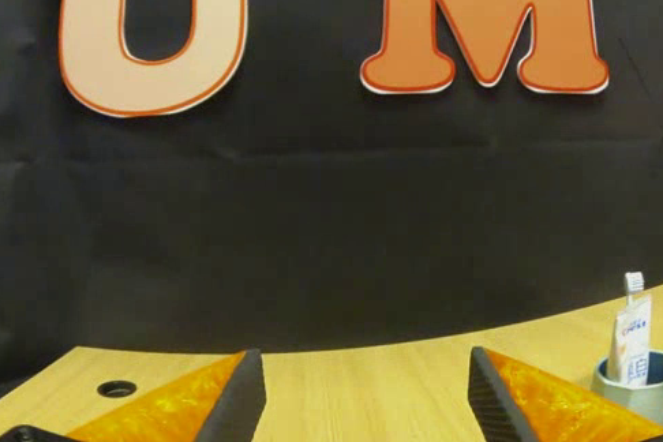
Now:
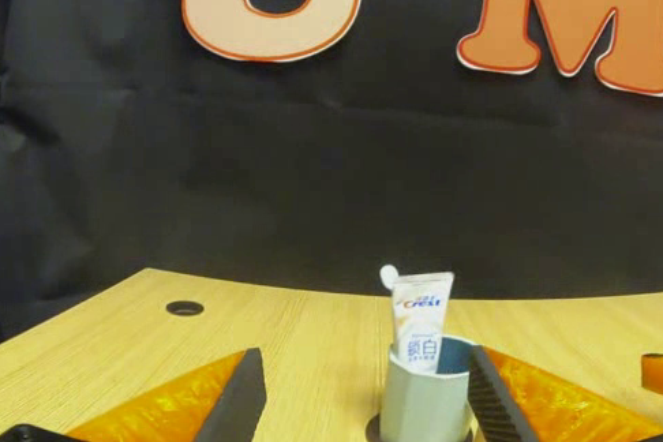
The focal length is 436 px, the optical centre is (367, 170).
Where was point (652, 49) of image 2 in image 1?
[577, 43]
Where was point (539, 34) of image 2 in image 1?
[451, 44]
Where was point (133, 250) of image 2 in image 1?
[54, 331]
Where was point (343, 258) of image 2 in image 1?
[275, 316]
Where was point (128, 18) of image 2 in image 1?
[12, 81]
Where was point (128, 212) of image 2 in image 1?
[44, 291]
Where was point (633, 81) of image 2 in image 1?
[561, 80]
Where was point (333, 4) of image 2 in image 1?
[217, 41]
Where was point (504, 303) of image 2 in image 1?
[460, 338]
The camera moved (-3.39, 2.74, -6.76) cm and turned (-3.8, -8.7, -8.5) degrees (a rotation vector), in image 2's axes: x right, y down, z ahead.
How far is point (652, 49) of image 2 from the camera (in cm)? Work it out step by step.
In image 1: (577, 43)
Lens distortion: too large to triangulate
Depth by eye: about 59.5 cm
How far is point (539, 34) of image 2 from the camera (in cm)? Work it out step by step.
In image 1: (451, 44)
Lens distortion: too large to triangulate
Depth by eye: about 61.1 cm
